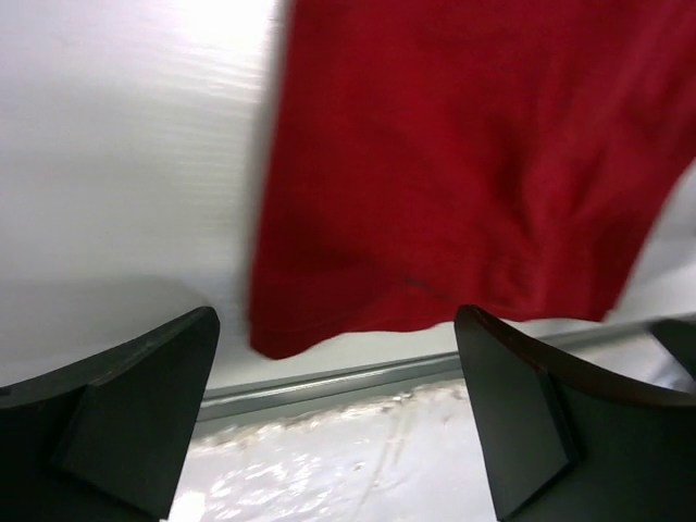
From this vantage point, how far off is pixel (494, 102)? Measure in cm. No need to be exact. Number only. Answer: 14
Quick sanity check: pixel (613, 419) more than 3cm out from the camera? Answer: Yep.
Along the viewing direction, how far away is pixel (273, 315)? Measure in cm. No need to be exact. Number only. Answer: 15
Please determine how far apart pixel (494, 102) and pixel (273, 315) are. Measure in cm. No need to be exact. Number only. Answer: 10
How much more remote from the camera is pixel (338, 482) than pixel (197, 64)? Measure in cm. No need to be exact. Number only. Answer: 14
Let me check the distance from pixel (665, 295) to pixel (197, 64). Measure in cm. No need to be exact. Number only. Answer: 32
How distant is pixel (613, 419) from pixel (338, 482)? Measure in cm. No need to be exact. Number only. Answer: 21
